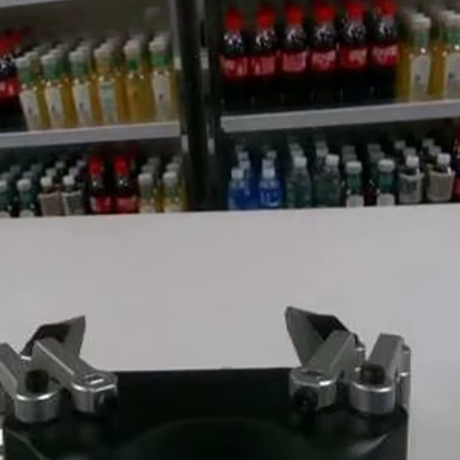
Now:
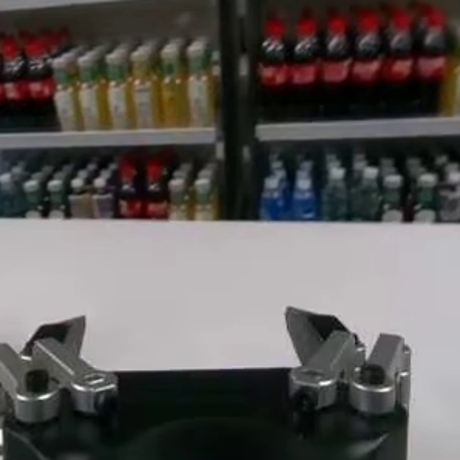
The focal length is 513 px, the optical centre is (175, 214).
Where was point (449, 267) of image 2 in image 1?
[396, 245]
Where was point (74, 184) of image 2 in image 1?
[43, 183]
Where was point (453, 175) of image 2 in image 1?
[410, 159]
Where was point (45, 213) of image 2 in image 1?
[15, 213]
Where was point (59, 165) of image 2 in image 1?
[27, 165]
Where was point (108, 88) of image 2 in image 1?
[73, 86]
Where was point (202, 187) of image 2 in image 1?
[170, 180]
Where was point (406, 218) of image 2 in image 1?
[368, 202]
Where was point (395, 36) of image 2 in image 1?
[350, 26]
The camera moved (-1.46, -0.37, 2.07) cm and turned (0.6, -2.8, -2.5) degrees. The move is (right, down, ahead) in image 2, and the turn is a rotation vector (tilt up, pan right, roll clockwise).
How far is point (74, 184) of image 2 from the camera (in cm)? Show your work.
In image 1: (43, 183)
Lens distortion: small
Without the rotation = (43, 183) rotated by (-0.6, 2.8, 2.5) degrees = (71, 184)
Parallax in x = 71 - 74 = -3 px, too small to triangulate
Depth ≈ 144.1 cm
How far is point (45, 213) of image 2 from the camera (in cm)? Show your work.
In image 1: (15, 213)
Lens distortion: small
Without the rotation = (15, 213) rotated by (-0.6, 2.8, 2.5) degrees = (42, 212)
Parallax in x = 42 - 45 = -3 px, too small to triangulate
Depth ≈ 150.4 cm
